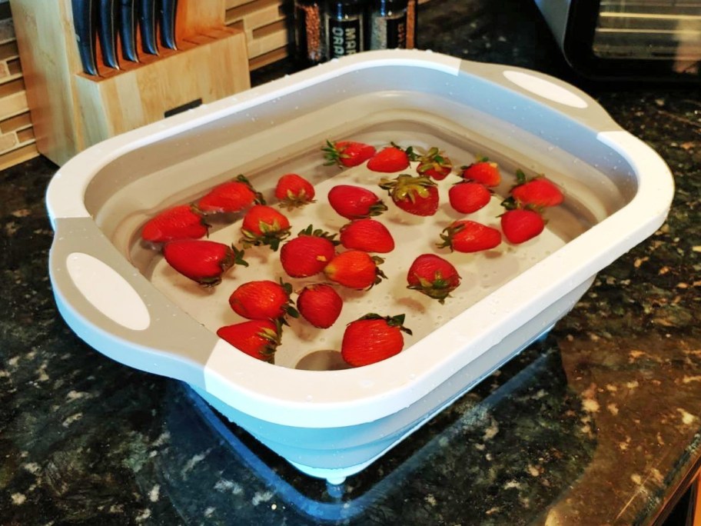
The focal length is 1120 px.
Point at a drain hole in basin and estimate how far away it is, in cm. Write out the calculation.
Location: (322, 361)
Opposite edges: (297, 362), (347, 364)
Size in pixels = sqrt((347 - 297)^2 + (364 - 362)^2) = 50 px
Physical size ≈ 3.0 cm
Depth = focal length * physical size / size in pixels = 1120 * 3.0 / 50 = 67.2 cm
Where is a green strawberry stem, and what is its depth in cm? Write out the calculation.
Location: (389, 321)
Opposite edges: (361, 316), (413, 333)
Size in pixels = sqrt((413 - 361)^2 + (333 - 316)^2) = 55 px
Physical size ≈ 3.1 cm
Depth = focal length * physical size / size in pixels = 1120 * 3.1 / 55 = 63.1 cm
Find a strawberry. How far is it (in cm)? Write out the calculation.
Location: (202, 259)
Opposite edges: (163, 254), (247, 264)
Size in pixels = sqrt((247 - 163)^2 + (264 - 254)^2) = 85 px
Physical size ≈ 5.4 cm
Depth = focal length * physical size / size in pixels = 1120 * 5.4 / 85 = 71.2 cm
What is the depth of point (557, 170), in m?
0.79
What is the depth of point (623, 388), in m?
0.69
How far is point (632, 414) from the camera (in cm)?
67.5
